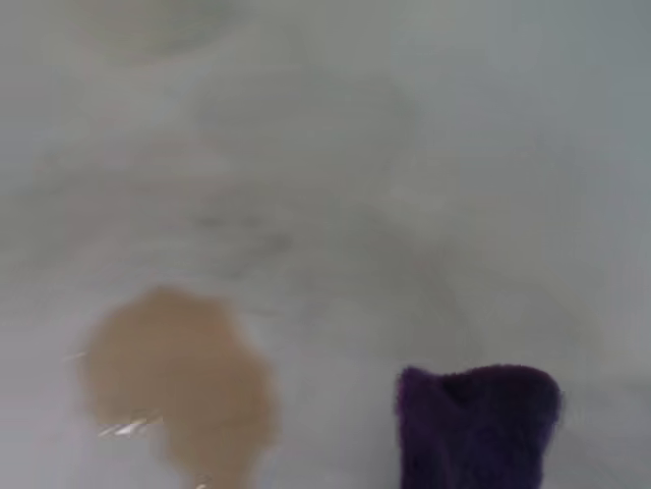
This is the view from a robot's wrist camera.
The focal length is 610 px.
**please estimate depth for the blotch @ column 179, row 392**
I'd estimate 24.3 centimetres.

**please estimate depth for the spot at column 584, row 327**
I'd estimate 26.0 centimetres.

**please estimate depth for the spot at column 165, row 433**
I'd estimate 23.6 centimetres.

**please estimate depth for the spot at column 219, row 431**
I'd estimate 23.7 centimetres.

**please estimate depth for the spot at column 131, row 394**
I'd estimate 24.2 centimetres.

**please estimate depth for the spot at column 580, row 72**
I'd estimate 31.8 centimetres.

